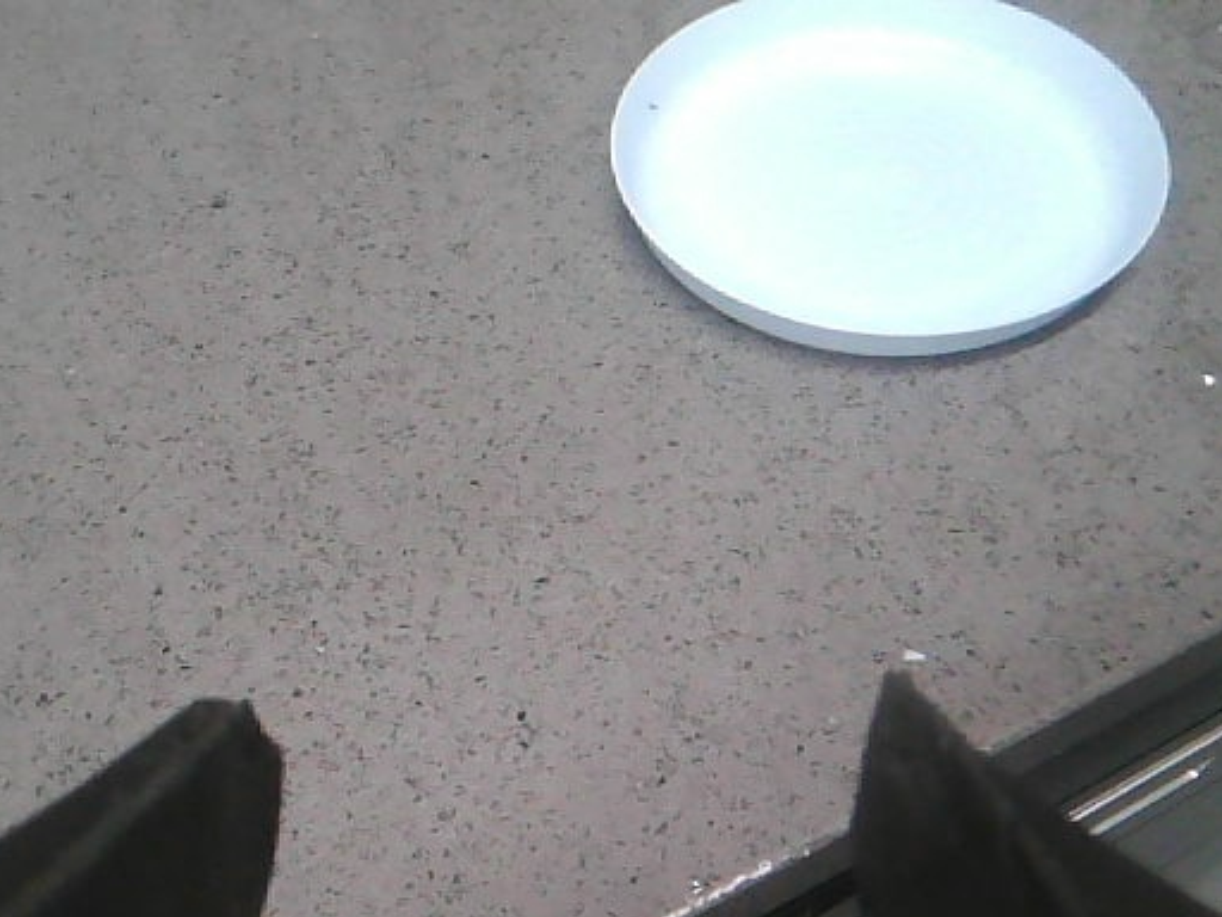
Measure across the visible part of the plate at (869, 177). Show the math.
Physical span ≈ 17.9 cm
Opposite edges: (616, 177), (1168, 177)
Apparent span = 1168 − 616 = 552 px
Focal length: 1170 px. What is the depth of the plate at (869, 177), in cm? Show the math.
Depth = focal length × physical span ÷ apparent span = 1170 × 17.9 ÷ 552 = 37.9 cm
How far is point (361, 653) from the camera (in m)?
0.32
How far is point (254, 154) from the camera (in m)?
0.44
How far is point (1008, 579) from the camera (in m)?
0.32
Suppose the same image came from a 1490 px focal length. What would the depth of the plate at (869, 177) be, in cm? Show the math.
Depth = focal length × physical span ÷ apparent span = 1490 × 17.9 ÷ 552 = 48.3 cm
